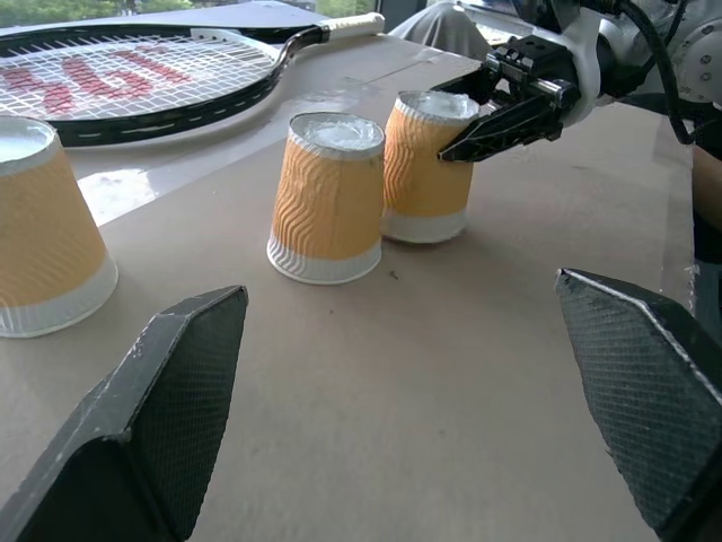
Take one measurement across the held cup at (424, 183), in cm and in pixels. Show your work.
Real size: about 9.9 cm
Edges: (419, 243), (434, 92)
Apparent size = sqrt((434 - 419)^2 + (243 - 92)^2) = 152 px
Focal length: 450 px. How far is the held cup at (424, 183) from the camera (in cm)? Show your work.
Depth = focal length * real size / apparent size = 450 * 9.9 / 152 = 29.3 cm
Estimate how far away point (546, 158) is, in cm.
45.7
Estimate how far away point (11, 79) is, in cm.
40.7
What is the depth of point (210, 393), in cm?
8.0
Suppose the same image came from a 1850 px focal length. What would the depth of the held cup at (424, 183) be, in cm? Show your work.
Depth = focal length * real size / apparent size = 1850 * 9.9 / 152 = 120.5 cm
